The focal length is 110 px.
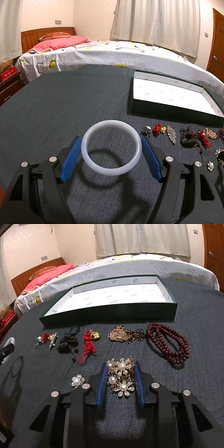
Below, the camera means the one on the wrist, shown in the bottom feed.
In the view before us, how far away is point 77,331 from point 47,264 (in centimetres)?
218.0

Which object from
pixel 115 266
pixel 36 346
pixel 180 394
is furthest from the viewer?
pixel 115 266

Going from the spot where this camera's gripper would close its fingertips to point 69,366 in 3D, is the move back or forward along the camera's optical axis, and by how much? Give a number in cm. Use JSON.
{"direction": "forward", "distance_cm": 2.2}

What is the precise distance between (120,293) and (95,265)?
72.2 cm

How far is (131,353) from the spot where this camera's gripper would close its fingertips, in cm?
2.8

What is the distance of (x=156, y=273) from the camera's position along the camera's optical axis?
0.450 m

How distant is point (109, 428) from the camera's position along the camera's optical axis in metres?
0.080

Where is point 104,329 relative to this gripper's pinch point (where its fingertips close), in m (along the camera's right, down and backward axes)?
(-0.026, -0.053, -0.064)

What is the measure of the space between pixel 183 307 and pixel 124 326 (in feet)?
0.486

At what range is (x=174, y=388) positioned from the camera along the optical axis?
0.309 ft

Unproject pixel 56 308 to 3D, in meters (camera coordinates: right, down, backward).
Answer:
(-0.184, -0.090, -0.307)

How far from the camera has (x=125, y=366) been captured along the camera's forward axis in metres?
0.117

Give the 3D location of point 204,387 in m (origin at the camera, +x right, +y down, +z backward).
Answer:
(0.111, 0.062, -0.079)

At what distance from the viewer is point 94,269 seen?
0.544 meters

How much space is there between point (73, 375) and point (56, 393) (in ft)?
0.246

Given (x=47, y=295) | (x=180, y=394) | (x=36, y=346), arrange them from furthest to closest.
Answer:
1. (x=47, y=295)
2. (x=36, y=346)
3. (x=180, y=394)

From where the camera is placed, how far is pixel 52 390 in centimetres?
12.4

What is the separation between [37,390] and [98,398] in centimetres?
13.9

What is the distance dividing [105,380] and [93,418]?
0.051 metres

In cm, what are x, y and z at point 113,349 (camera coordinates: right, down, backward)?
(0.3, 2.0, -15.5)

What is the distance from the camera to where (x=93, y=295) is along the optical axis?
0.330 metres

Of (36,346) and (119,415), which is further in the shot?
(36,346)

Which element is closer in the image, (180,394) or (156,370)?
(180,394)

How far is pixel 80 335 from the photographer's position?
0.196 metres

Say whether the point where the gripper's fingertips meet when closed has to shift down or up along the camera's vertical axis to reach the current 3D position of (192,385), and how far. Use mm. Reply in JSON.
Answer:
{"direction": "down", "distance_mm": 18}

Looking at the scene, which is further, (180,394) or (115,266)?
(115,266)

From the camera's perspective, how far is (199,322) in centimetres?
15.2
